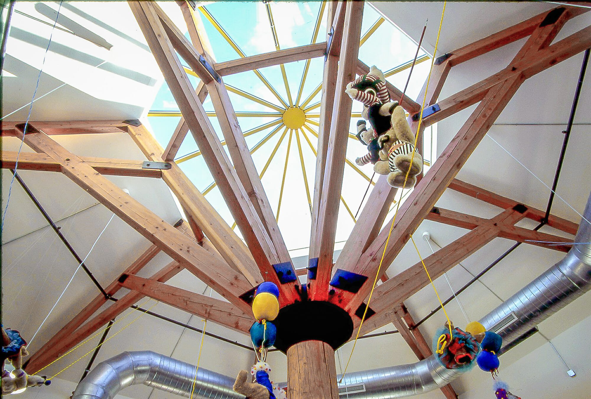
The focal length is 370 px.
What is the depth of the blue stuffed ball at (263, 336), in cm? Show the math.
Opposite edges: (249, 332), (276, 332)
True size ≈ 22.8 cm
Size in pixels = 276 − 249 = 27 px
Distance = focal length × true size / size in pixels = 370 × 22.8 / 27 = 312.4 cm
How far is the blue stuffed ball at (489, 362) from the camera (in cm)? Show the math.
Opposite edges: (476, 361), (499, 361)
True size ≈ 26.7 cm
Size in pixels = 499 − 476 = 23 px
Distance = focal length × true size / size in pixels = 370 × 26.7 / 23 = 429.5 cm
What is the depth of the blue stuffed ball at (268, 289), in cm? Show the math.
Opposite edges: (256, 290), (279, 294)
True size ≈ 21.1 cm
Size in pixels = √((279 − 256)² + (294 − 290)²) = 23 px
Distance = focal length × true size / size in pixels = 370 × 21.1 / 23 = 339.4 cm
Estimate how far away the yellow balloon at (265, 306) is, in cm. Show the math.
Opposite edges: (266, 292), (266, 320)
True size ≈ 23.7 cm
Size in pixels = 320 − 292 = 28 px
Distance = focal length × true size / size in pixels = 370 × 23.7 / 28 = 313.2 cm
